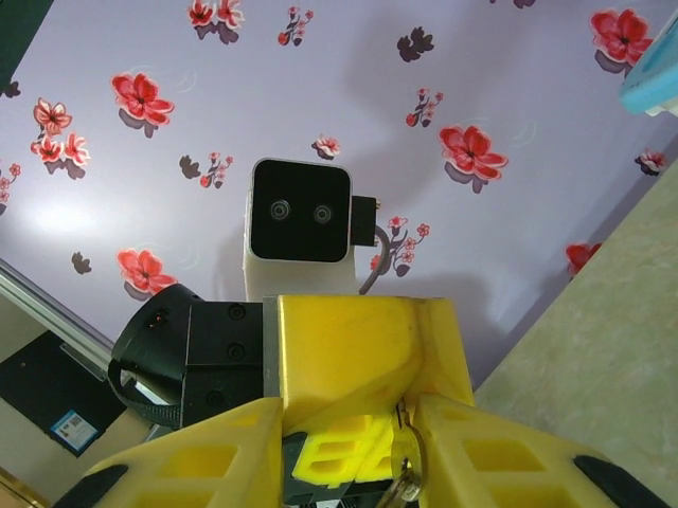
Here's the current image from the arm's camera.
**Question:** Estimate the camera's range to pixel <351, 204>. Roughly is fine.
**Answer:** Around 18 centimeters.

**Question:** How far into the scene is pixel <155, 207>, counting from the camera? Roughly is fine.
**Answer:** Around 73 centimeters.

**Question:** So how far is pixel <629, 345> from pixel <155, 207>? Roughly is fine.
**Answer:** Around 72 centimeters.

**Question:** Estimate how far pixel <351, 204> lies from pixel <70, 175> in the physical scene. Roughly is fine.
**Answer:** Around 76 centimeters.

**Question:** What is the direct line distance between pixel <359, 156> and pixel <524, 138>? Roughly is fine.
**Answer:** Around 26 centimeters.

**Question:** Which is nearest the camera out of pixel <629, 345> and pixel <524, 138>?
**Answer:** Pixel <629, 345>.

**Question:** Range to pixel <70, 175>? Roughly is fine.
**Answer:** Around 74 centimeters.

